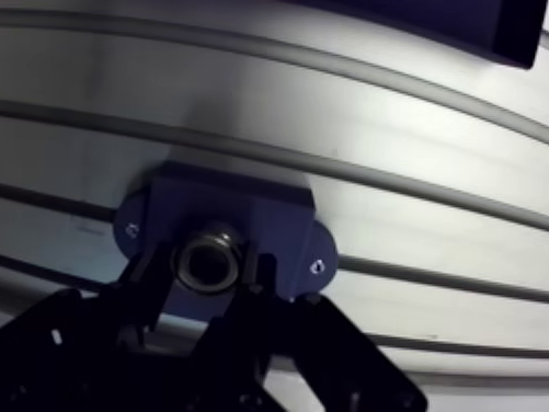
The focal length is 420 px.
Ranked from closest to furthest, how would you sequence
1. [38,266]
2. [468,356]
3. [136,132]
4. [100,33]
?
[100,33] → [136,132] → [38,266] → [468,356]

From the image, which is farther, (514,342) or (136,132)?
(514,342)

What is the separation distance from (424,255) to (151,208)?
0.484 ft

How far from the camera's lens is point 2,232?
0.221 metres

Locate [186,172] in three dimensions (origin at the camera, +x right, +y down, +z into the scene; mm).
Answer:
(-41, -16, 193)

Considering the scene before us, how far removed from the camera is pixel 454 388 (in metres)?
0.257

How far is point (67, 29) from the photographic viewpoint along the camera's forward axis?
0.179m

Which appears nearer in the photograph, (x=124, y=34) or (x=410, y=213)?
(x=124, y=34)

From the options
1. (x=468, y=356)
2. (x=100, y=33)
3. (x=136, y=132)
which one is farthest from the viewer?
(x=468, y=356)

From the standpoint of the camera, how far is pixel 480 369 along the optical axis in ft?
0.857

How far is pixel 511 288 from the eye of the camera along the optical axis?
0.241 m

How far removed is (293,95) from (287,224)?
6.0cm

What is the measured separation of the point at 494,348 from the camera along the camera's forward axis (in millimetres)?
258

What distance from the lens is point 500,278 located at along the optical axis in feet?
0.756

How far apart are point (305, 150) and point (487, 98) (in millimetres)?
98

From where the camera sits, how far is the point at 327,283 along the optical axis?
21.9 cm

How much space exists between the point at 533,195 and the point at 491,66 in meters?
0.080

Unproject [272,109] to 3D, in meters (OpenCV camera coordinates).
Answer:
(-0.001, -0.046, 0.195)

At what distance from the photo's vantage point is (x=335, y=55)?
18.6 cm

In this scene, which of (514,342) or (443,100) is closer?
(443,100)

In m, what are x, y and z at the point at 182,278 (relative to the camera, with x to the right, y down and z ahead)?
(-0.040, 0.031, 0.176)

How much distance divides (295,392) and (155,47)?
0.220m

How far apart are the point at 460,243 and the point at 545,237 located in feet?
0.201
